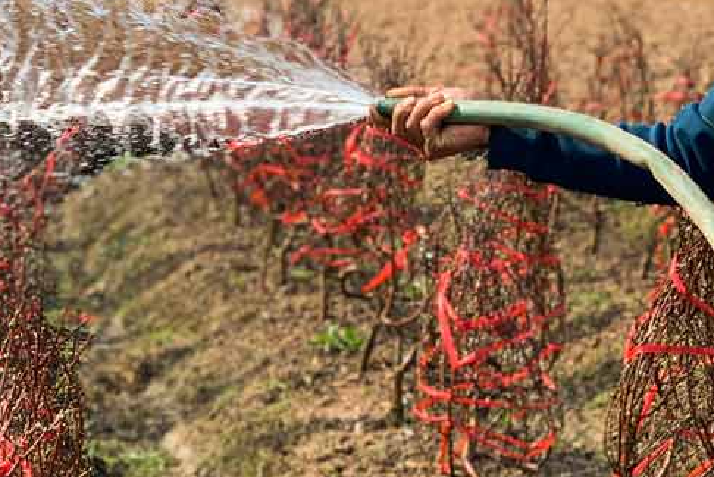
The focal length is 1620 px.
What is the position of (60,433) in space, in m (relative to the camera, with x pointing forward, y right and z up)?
(3.12, -0.57, -0.38)

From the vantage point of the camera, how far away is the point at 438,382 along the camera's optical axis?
4710 mm

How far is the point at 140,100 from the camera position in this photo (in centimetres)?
440

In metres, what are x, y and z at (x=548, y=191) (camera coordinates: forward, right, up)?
(5.63, 0.66, 0.16)

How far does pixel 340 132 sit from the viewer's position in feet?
20.4

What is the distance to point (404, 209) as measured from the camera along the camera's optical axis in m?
5.76

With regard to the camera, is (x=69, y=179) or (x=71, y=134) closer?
(x=71, y=134)

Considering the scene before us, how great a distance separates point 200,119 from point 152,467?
1264mm

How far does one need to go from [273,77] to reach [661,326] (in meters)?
1.25

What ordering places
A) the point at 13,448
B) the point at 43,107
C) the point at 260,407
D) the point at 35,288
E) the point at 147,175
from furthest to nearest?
the point at 147,175, the point at 260,407, the point at 43,107, the point at 35,288, the point at 13,448

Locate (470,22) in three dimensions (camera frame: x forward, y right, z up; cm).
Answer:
(1121, 79, 150)

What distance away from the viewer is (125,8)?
17.6 feet

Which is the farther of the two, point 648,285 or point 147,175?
point 147,175

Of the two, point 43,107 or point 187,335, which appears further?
point 187,335

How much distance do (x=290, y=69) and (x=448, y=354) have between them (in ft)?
2.86

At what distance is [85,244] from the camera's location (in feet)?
27.4

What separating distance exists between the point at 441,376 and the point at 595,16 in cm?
823

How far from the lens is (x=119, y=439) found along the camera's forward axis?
5.83 metres

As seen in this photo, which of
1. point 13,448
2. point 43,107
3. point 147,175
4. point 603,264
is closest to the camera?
point 13,448

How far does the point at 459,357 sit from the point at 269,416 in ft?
4.83

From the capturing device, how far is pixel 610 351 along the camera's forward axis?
597 cm

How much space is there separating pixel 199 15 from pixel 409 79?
0.99 m

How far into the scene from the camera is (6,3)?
5884 mm
